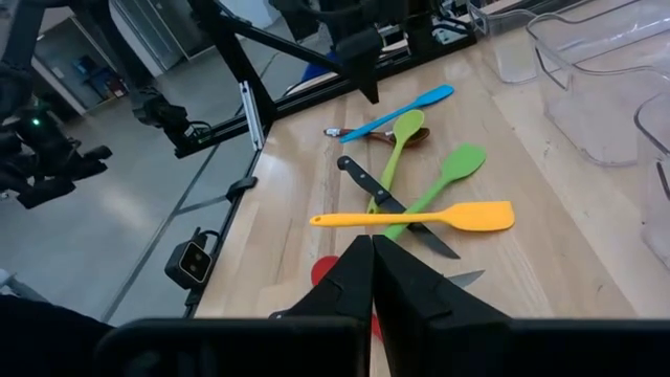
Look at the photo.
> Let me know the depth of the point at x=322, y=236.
The depth is 41.9 cm.
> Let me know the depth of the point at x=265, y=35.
The depth is 65.3 cm.
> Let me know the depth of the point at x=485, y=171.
The depth is 38.6 cm.
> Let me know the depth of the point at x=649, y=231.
The depth is 26.2 cm.
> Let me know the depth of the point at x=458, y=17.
The depth is 68.9 cm.
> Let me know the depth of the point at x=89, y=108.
The depth is 467.6 cm.
